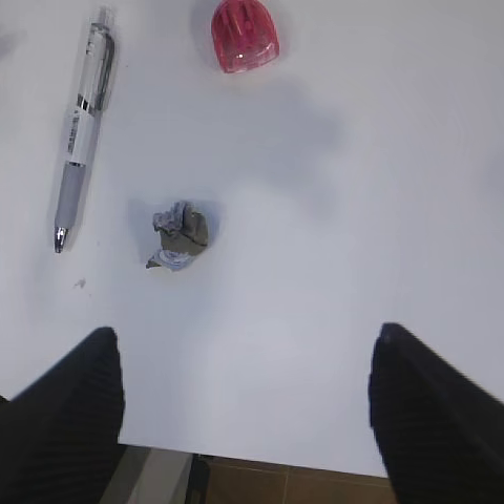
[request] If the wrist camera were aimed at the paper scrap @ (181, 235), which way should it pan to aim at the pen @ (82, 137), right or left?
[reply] Left
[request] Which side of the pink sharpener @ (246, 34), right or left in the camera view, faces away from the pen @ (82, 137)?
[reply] Right
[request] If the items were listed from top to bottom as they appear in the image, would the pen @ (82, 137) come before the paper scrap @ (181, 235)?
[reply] Yes
